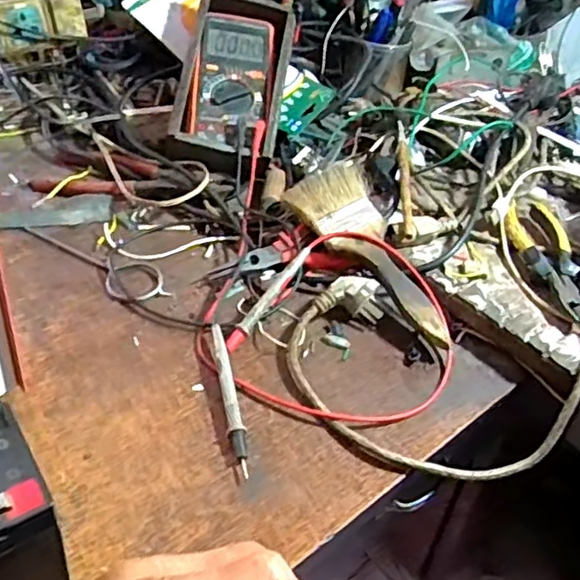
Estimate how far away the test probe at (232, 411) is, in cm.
43.6
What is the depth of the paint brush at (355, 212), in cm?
55.1
